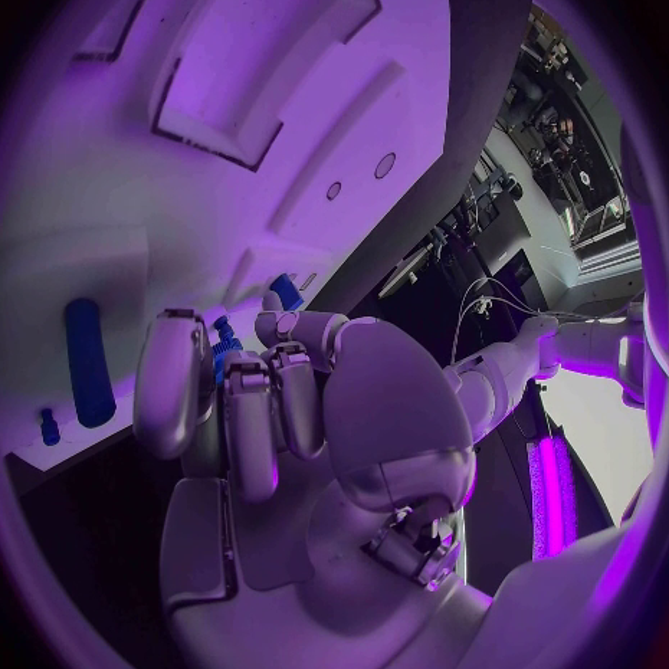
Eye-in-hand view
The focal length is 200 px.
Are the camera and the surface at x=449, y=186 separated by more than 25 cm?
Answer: yes
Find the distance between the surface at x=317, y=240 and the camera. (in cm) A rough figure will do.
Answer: 16 cm, roughly.
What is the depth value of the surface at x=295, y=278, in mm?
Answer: Maybe 183 mm.
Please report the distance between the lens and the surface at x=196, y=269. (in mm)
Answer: Around 94 mm.
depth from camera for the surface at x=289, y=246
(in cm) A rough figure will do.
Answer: Approximately 14 cm.
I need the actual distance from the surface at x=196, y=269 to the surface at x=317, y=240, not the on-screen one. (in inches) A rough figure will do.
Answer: Looks like 4 in.
